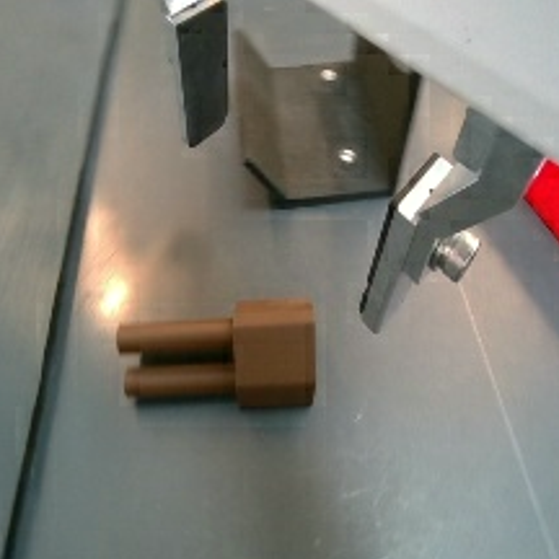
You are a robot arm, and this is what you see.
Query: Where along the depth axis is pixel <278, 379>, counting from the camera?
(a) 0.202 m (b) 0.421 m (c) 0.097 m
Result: a
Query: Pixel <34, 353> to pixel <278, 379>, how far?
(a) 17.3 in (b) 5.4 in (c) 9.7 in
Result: b
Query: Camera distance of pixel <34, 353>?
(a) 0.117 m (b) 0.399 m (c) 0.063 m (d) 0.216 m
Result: d
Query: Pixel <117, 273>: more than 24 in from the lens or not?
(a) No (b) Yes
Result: a
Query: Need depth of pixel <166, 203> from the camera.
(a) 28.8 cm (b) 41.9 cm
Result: a
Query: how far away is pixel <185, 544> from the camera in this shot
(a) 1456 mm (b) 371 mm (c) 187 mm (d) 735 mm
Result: c
